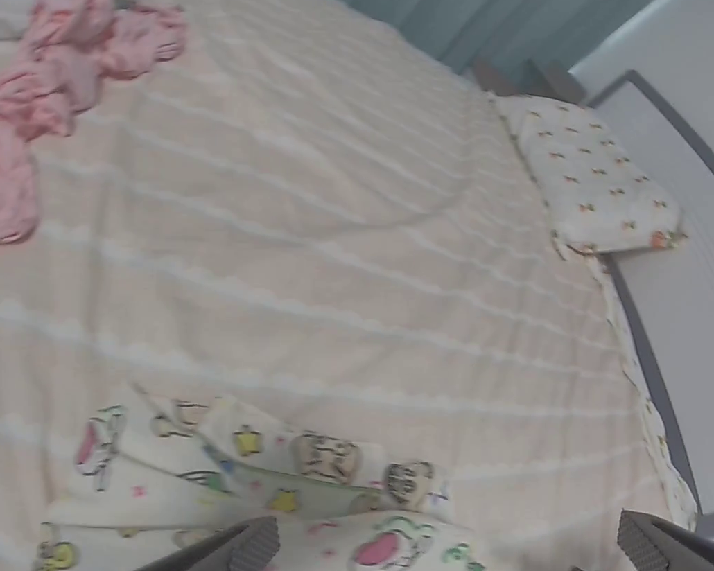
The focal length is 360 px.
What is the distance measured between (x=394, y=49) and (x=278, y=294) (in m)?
0.900

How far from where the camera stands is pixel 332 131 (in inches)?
21.01

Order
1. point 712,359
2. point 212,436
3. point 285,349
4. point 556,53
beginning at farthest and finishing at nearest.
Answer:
point 556,53 → point 712,359 → point 285,349 → point 212,436

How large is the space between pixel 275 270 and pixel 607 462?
0.562m

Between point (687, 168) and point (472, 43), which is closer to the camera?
point (687, 168)

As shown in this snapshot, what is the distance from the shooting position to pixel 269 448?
0.254 metres

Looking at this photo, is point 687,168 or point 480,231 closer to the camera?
point 480,231

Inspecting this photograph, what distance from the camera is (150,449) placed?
20.1 centimetres

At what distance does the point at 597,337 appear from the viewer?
0.634 meters

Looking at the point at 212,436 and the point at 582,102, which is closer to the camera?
the point at 212,436

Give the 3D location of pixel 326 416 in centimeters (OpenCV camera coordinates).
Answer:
(-2.9, 11.0, 29.9)

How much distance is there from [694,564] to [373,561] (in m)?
0.201

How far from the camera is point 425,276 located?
1.489 feet

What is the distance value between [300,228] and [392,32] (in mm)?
962

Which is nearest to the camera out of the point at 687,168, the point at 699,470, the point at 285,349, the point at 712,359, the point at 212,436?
the point at 212,436

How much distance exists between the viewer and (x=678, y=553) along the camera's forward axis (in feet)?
0.137

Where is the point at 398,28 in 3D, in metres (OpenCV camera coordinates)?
(0.111, -0.994, 1.252)

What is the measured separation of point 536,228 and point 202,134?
2.153 feet

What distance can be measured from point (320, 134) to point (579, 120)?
970 millimetres

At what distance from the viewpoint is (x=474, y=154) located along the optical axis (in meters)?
0.765

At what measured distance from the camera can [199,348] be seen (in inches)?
11.04

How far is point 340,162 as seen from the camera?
1.614 feet

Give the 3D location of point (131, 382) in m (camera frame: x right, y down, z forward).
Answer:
(-0.167, 0.063, 0.243)
